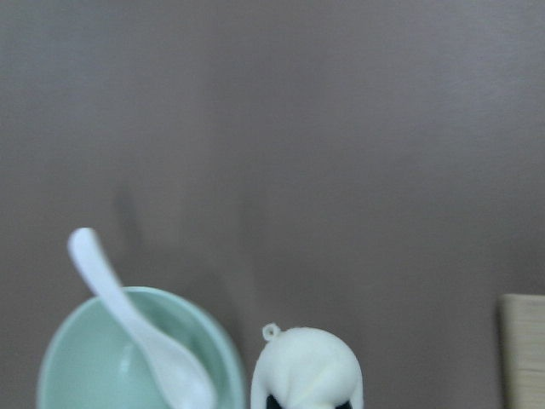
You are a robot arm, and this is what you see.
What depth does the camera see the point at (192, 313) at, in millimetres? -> It's about 260 mm away.
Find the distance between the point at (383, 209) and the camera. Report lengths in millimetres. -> It's 273 mm away.
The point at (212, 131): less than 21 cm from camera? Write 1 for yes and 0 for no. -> 0
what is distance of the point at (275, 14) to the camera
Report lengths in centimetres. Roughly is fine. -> Looks like 32 cm.
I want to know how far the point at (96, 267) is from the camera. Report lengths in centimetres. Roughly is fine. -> Roughly 26 cm from the viewpoint.
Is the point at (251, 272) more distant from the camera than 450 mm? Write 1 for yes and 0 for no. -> 0
